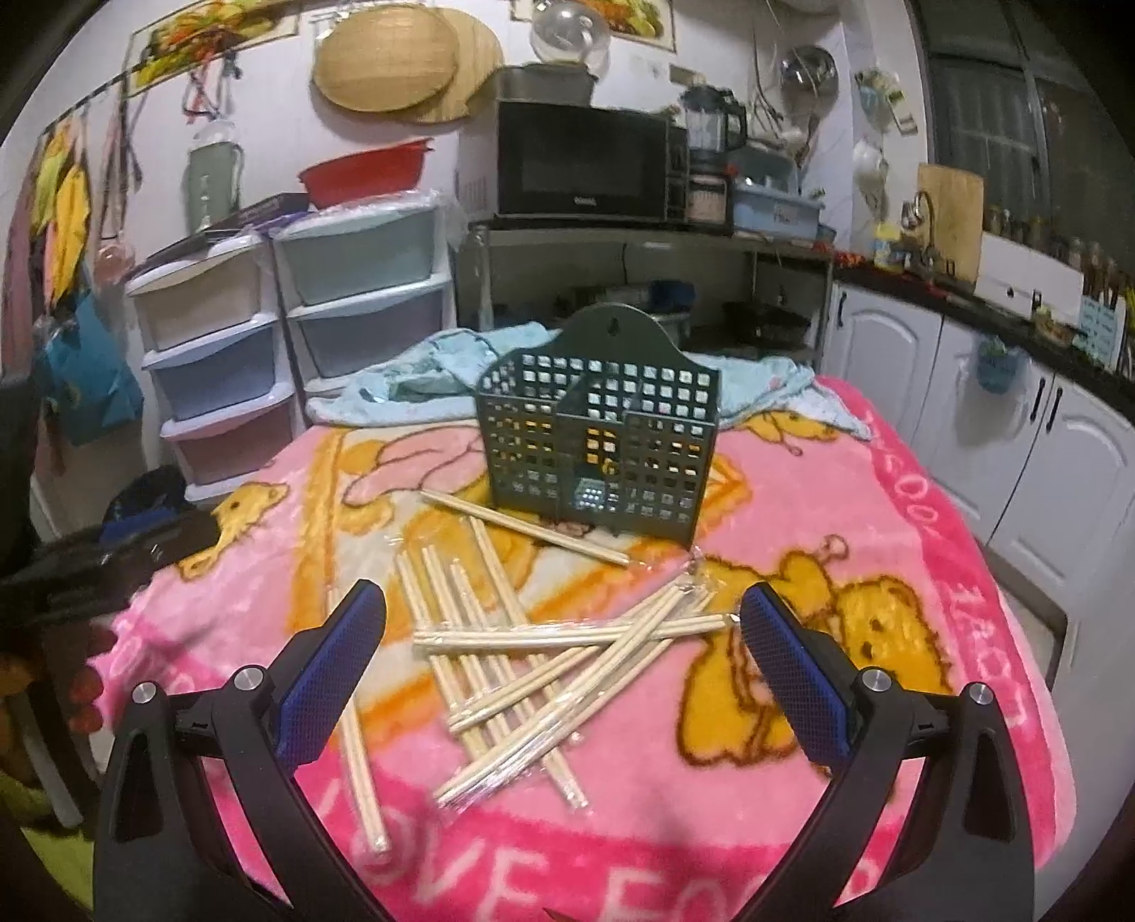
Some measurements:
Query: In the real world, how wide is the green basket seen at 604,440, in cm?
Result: roughly 17.4 cm
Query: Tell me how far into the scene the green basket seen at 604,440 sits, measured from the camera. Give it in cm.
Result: roughly 30.6 cm
